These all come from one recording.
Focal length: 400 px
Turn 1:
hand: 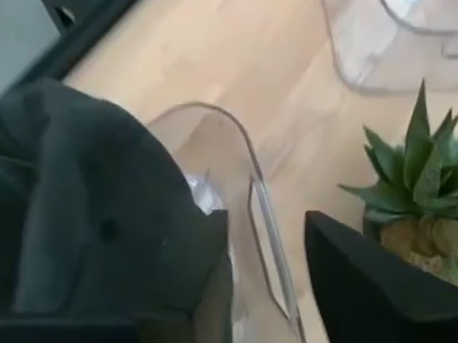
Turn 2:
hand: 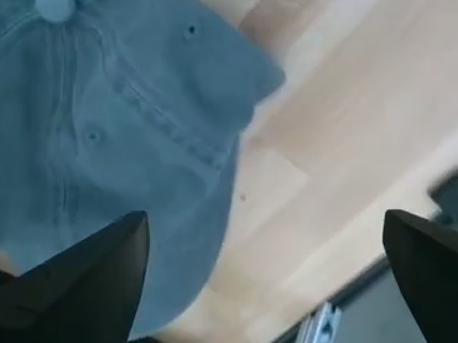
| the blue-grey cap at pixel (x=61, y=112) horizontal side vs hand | left |
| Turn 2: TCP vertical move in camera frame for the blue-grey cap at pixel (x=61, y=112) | up |
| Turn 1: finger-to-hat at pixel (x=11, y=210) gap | 4 inches |
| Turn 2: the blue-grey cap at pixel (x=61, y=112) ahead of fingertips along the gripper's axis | 3 inches |
